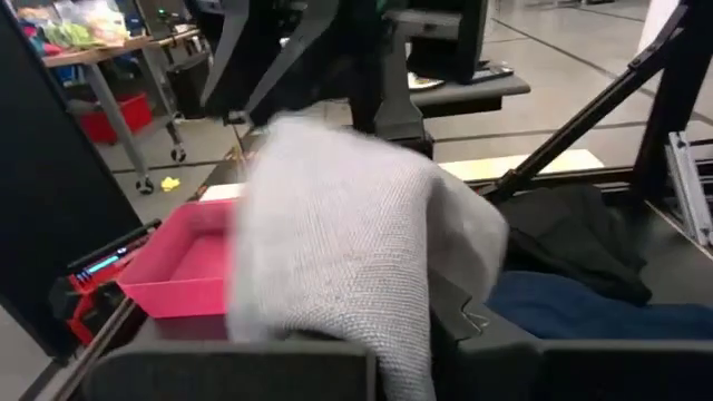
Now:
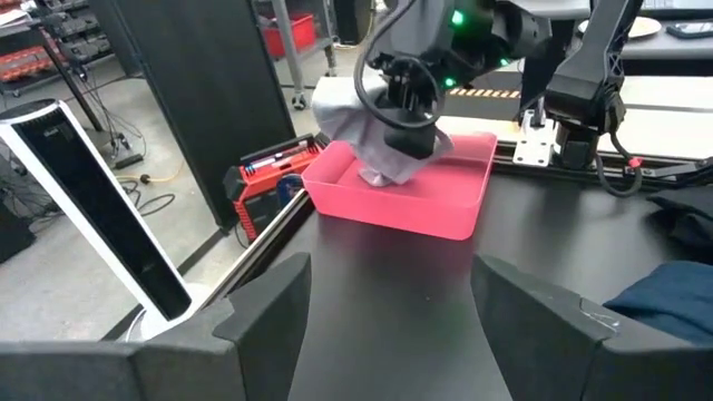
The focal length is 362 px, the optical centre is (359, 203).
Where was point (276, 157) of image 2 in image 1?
[120, 254]
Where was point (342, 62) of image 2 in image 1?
[188, 138]
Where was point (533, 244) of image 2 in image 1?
hidden
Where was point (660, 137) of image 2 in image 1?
[468, 165]
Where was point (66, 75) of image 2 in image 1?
out of view
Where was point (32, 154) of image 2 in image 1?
out of view
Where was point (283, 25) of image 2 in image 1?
[110, 107]
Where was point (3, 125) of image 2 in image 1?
out of view
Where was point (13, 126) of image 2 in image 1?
out of view
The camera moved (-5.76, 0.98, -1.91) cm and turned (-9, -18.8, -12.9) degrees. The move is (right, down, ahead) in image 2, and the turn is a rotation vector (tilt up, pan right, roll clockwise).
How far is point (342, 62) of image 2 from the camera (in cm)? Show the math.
Same point in image 1: (188, 138)
Lens distortion: small
Corrected for the turn = (188, 138) rotated by (9, 18.8, 12.9) degrees = (336, 63)
Disparity in x = 336 - 342 = -6 px, too small to triangulate
Depth by eye ~ 366.4 cm
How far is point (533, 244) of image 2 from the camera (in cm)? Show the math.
Same point in image 1: hidden, so can't triangulate
Depth by eye ~ 45.2 cm
